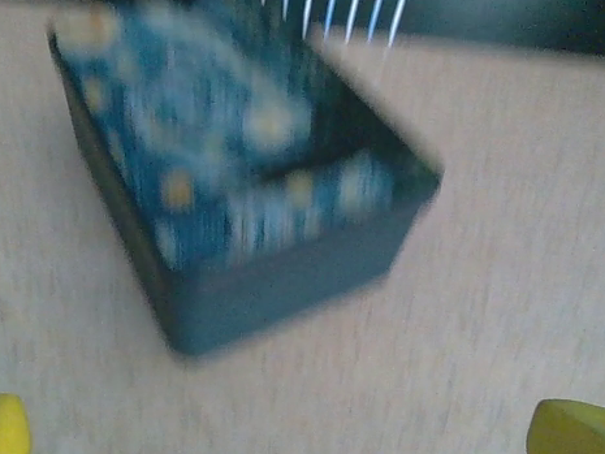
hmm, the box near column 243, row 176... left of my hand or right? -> left
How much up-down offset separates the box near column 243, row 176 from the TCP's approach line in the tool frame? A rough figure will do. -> 4 mm up
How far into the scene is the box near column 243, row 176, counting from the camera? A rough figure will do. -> about 202 mm
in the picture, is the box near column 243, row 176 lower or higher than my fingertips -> higher
